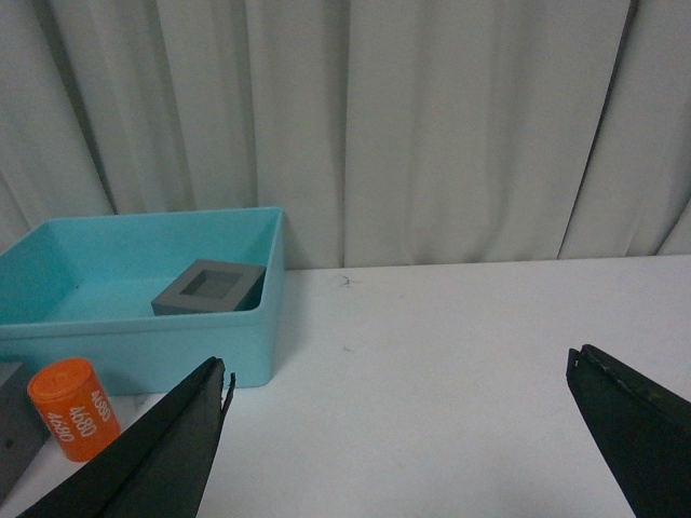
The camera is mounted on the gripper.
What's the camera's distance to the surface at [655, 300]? 55.3 centimeters
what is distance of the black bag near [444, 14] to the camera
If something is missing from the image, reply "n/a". n/a
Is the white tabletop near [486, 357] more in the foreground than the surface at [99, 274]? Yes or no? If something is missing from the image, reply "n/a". yes
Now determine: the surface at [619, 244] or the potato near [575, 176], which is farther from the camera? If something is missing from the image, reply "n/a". n/a
